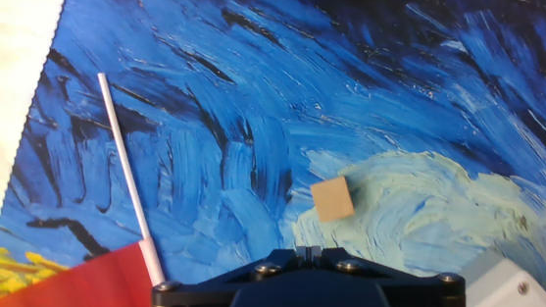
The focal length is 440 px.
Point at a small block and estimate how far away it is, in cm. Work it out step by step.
Pixel: (329, 190)
Edge pixels: (326, 180), (338, 219)
Span in pixels = √((338 − 326)² + (219 − 180)²) = 41 px
Real span ≈ 3.3 cm
Distance = focal length × real span ÷ span in pixels = 440 × 3.3 ÷ 41 = 35.4 cm
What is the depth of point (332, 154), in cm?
37.7
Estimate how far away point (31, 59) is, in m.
0.40
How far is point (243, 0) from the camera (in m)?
0.39
